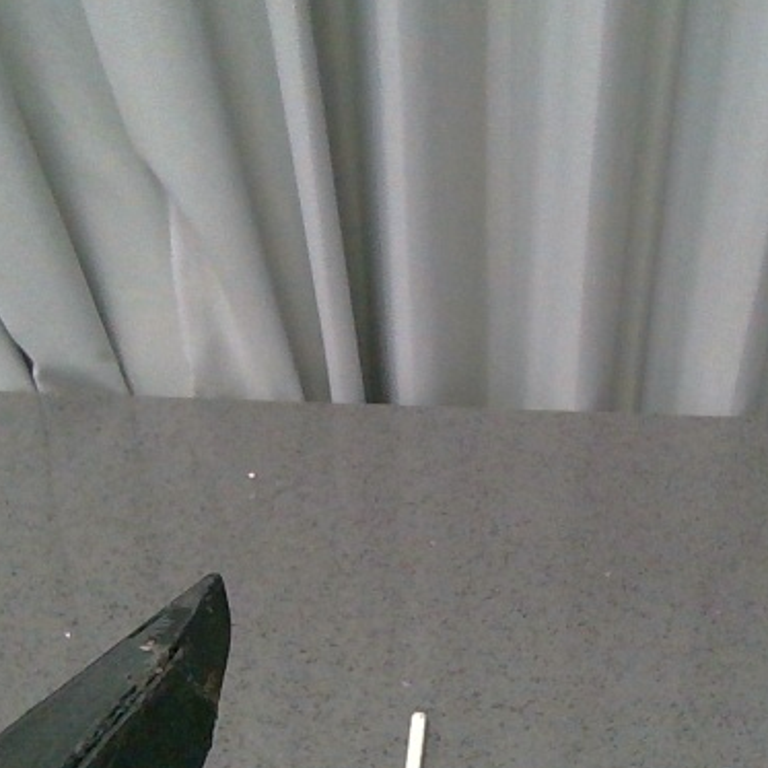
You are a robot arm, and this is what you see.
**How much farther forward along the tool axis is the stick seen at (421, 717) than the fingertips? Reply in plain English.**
Counting only the direction the gripper points, the stick seen at (421, 717) is ahead of the jaw tips by 207 mm.

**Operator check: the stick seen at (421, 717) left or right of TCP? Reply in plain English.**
The stick seen at (421, 717) is positioned to the gripper's left.

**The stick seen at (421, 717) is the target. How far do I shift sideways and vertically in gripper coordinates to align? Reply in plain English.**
To line the gripper up with the stick seen at (421, 717) in its own frame, it should move 40 mm left and 273 mm down.

